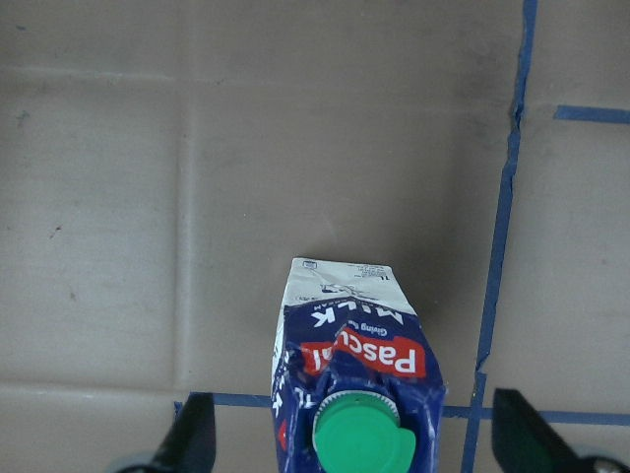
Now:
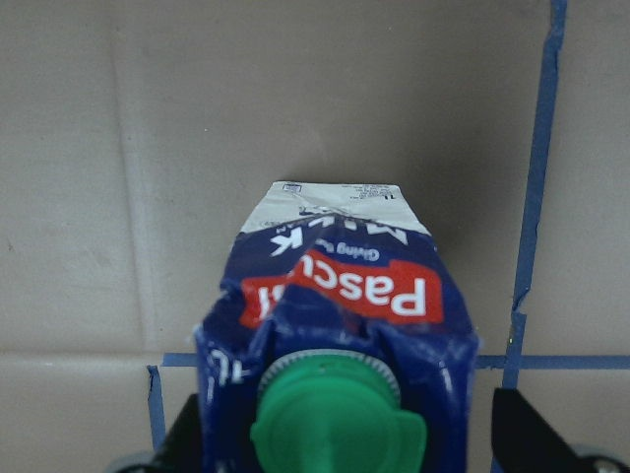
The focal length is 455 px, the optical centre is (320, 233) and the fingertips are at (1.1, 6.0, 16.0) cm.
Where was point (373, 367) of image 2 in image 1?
[385, 402]
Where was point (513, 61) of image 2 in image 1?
[479, 181]
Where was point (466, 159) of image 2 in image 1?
[442, 250]
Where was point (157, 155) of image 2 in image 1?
[203, 231]
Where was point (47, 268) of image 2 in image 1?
[101, 315]
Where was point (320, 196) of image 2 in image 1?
[332, 273]
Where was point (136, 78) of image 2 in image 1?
[194, 173]
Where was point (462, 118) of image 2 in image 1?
[440, 220]
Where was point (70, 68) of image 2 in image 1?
[143, 162]
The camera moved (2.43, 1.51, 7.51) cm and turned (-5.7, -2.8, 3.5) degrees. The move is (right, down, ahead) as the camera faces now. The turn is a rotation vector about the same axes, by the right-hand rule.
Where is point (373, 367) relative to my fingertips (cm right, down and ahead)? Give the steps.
Same point in image 1: (385, 402)
Lens distortion: small
Corrected for the turn = (385, 402) rotated by (5.7, 2.8, -3.5) degrees = (414, 349)
Shift in x = 414 − 373 = 41 px
Pixels from centre = 414 − 320 = 94 px
Depth = (focal length × move right − pixels from centre × move ahead) / shift = (455 × 2.43 − 94 × 7.51) / 41 = (1105.65 − 705.94) / 41 = 399.71 / 41 = 9.7 cm
Right of the camera = (x − centre x) × depth / focal length = (373 − 320) × 9.7 / 455 = 1.1 cm
Down from the camera = (y − centre y) × depth / focal length = (367 − 233) × 9.7 / 455 = 2.9 cm
Offset = (right, down, depth) − fingertips = (1.1, 2.9, 9.7) − (1.1, 6.0, 16.0) = (0.0, -3.1, -6.3) cm
Is that point where the fingertips would close? no
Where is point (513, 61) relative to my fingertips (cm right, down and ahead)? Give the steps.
Same point in image 1: (479, 181)
Lens distortion: small
Corrected for the turn = (479, 181) rotated by (5.7, 2.8, -3.5) degrees = (502, 122)
Shift in y = 122 − 61 = 61 px
Pixels from centre = 122 − 233 = -111 px
Depth = (focal length × move down − pixels from centre × move ahead) / shift = (455 × 1.51 − (-111) × 7.51) / 61 = (687.05 − (-833.61)) / 61 = 1520.66 / 61 = 24.9 cm
Right of the camera = (x − centre x) × depth / focal length = (513 − 320) × 24.9 / 455 = 10.6 cm
Down from the camera = (y − centre y) × depth / focal length = (61 − 233) × 24.9 / 455 = -9.4 cm
Offset = (right, down, depth) − fingertips = (10.6, -9.4, 24.9) − (1.1, 6.0, 16.0) = (9.5, -15.4, 8.9) cm
Is that point where the fingertips would close? no
